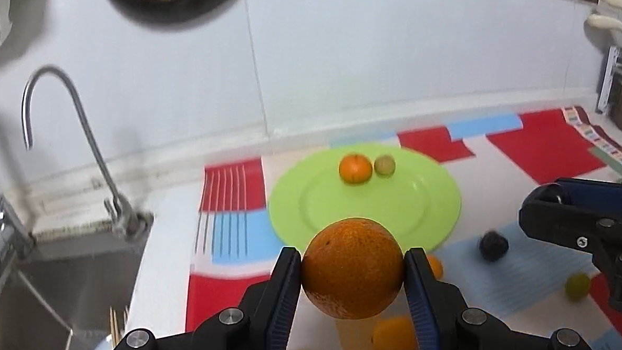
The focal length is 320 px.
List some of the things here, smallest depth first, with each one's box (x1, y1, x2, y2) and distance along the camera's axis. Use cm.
- dark purple fruit: [523, 182, 572, 207], 14.1 cm
- small green fruit: [565, 273, 591, 303], 22.7 cm
- dark purple fruit: [479, 230, 509, 263], 28.2 cm
- metal faucet: [22, 65, 148, 241], 34.2 cm
- green plate: [268, 143, 461, 252], 36.1 cm

